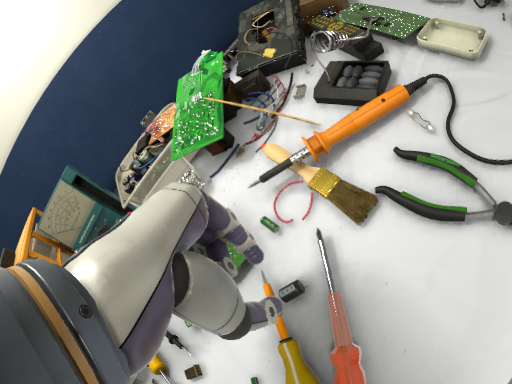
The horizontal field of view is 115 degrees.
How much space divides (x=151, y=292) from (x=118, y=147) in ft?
1.974

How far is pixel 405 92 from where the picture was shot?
0.229 meters

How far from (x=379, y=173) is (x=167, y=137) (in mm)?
363

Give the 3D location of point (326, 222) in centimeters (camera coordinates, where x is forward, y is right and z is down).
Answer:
(23.8, 6.8, 2.9)

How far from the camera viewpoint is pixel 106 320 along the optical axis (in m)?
0.057

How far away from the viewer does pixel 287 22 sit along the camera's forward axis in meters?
0.369

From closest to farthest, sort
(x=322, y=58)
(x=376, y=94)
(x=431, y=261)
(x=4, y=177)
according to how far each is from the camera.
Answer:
(x=431, y=261) < (x=376, y=94) < (x=322, y=58) < (x=4, y=177)

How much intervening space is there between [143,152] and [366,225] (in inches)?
15.29

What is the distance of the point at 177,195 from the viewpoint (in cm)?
12.0

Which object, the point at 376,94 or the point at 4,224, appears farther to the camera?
the point at 4,224

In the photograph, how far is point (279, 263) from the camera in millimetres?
247

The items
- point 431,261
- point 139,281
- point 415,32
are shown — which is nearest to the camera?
point 139,281

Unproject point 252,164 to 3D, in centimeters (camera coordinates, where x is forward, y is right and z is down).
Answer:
(33.8, -0.5, -3.7)

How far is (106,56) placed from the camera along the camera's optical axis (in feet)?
1.487

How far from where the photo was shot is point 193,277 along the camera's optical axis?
0.092 metres

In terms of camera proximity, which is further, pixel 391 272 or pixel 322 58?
pixel 322 58

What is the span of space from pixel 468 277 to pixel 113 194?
502 millimetres

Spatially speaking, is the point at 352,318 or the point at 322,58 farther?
the point at 322,58

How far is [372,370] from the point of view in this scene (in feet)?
0.489

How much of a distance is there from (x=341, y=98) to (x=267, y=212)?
165 millimetres

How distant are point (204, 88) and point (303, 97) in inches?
5.90

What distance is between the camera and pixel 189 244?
4.41 inches

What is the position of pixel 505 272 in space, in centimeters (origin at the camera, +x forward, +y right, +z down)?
(12.1, 19.1, 6.2)
